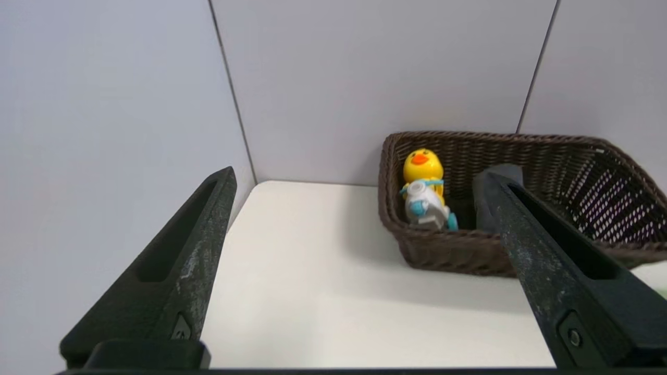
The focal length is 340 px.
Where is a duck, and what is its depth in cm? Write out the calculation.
Position in the image: (422, 167)
Edges: (404, 177), (442, 177)
Size in the image = 442 - 404 = 38 px
Actual size ≈ 4.8 cm
Depth = focal length * actual size / size in the image = 340 * 4.8 / 38 = 42.9 cm
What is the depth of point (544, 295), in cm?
8.7
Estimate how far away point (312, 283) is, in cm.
41.6
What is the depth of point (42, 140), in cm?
22.7
